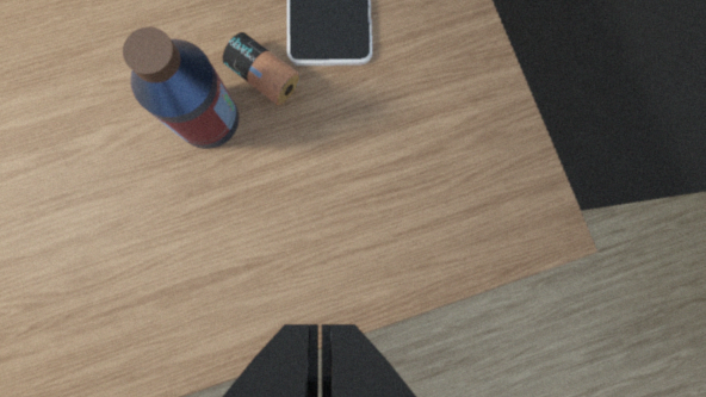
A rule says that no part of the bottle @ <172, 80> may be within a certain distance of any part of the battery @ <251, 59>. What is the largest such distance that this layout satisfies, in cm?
1.7
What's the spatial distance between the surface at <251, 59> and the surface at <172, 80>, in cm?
9.7
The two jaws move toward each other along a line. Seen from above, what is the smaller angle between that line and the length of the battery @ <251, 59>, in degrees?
38
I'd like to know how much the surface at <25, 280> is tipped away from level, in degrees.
0
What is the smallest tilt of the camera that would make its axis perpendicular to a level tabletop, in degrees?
9
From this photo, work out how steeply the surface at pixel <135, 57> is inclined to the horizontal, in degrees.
0
